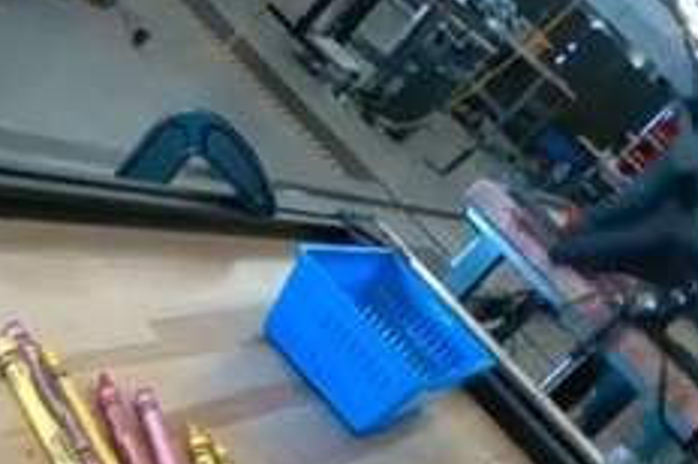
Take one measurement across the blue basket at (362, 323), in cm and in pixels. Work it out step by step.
Physical size ≈ 10.9 cm
Edge pixels: (298, 256), (428, 398)
Size in the image = √((428 - 298)² + (398 - 256)²) = 193 px
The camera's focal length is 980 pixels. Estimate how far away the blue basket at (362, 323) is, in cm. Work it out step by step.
Depth = focal length · physical size / size in the image = 980 · 10.9 / 193 = 55.3 cm
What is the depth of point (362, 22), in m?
4.63
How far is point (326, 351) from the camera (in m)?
0.56
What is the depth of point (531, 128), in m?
4.53
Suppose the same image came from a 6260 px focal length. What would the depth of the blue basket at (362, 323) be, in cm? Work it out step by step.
Depth = focal length · physical size / size in the image = 6260 · 10.9 / 193 = 353.5 cm
